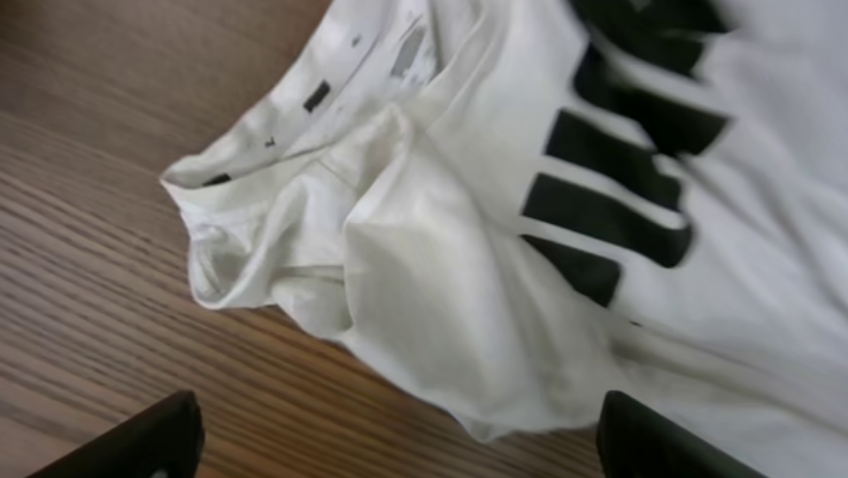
What is the forward (approach-axis) distance from the jaw tips to the fabric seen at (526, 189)?
about 137 mm
how far left right up down to get on the fabric
right 59 mm and up 4 mm
